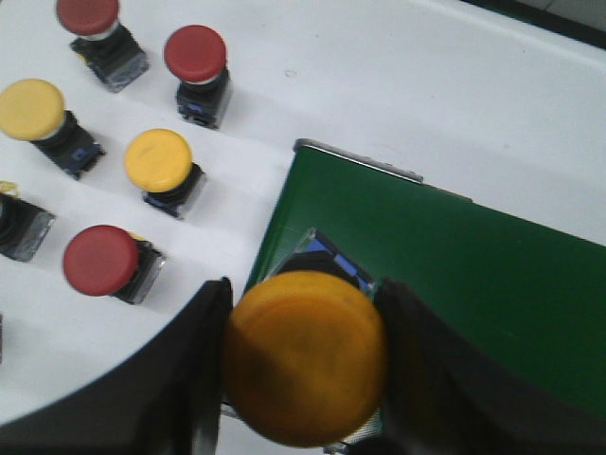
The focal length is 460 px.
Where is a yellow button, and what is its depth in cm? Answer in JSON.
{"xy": [32, 106], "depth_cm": 26.8}
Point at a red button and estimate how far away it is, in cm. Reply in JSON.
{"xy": [101, 255], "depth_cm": 25.2}
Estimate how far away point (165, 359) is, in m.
0.082
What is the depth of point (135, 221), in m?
0.332
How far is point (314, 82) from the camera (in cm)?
37.1
